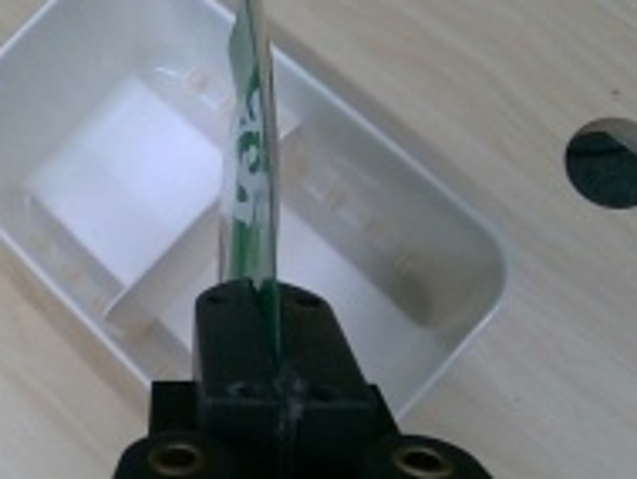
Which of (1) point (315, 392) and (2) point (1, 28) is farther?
(2) point (1, 28)

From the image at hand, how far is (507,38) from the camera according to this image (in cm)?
42.9

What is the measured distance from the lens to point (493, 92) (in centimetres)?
42.1

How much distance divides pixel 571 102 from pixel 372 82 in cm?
10.3

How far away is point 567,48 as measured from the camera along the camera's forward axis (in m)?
0.429

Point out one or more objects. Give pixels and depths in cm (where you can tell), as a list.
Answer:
- tray (25, 99): 34.6 cm
- packet (244, 133)

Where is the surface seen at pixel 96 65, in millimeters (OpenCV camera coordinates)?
(-117, -92, 376)

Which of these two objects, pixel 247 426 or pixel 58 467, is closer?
pixel 247 426

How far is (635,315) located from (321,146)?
17.6 cm

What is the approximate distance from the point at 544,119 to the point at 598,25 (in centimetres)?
6.2

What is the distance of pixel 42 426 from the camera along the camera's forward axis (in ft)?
1.195

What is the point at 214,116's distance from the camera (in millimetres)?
405

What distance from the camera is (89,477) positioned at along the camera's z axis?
359mm

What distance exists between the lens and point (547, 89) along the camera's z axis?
16.62 inches

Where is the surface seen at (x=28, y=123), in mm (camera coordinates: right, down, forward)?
(-148, -60, 359)

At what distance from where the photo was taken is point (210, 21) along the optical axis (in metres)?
0.342

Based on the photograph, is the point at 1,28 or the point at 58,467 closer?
the point at 58,467

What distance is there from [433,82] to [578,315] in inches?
5.63
